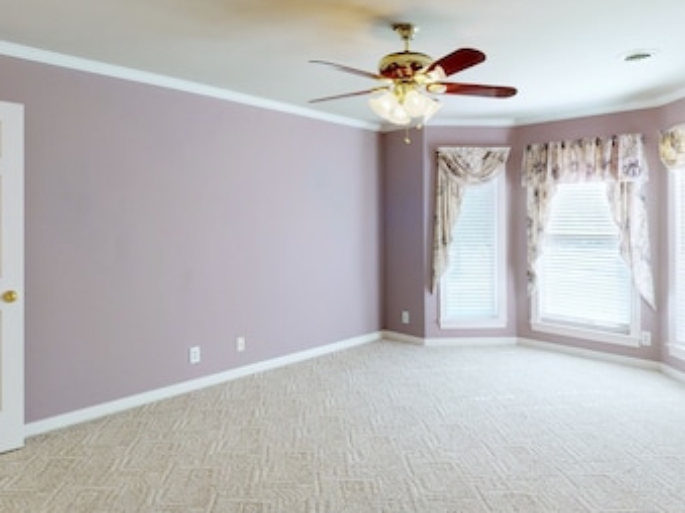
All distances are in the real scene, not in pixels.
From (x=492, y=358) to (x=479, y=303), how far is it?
0.75m

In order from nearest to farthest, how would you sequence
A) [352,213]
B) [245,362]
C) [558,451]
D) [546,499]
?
1. [546,499]
2. [558,451]
3. [245,362]
4. [352,213]

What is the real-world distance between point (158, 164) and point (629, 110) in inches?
169

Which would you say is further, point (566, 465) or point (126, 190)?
point (126, 190)

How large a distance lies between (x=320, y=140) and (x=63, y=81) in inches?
95.7

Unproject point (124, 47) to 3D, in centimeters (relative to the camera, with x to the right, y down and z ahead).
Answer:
(-143, -140, 346)

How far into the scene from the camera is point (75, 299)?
3.84 meters

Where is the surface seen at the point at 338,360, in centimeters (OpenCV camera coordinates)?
(-1, 103, 534)

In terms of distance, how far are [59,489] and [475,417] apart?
2601 mm

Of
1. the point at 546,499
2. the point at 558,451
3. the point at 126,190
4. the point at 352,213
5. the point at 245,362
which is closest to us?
the point at 546,499

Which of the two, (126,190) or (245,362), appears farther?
(245,362)

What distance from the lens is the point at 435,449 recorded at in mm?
3308

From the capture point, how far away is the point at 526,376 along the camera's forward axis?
466cm

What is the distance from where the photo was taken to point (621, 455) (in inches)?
123

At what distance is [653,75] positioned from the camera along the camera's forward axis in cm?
379

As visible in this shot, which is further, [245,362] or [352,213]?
[352,213]

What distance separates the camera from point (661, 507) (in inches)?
100

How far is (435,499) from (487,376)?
7.11 ft

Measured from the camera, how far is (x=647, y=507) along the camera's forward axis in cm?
256

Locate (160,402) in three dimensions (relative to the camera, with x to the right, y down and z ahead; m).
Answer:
(-1.39, 1.12, 4.25)

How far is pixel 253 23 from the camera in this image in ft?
9.64

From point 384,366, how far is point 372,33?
320 cm

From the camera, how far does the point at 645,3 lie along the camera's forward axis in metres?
2.52
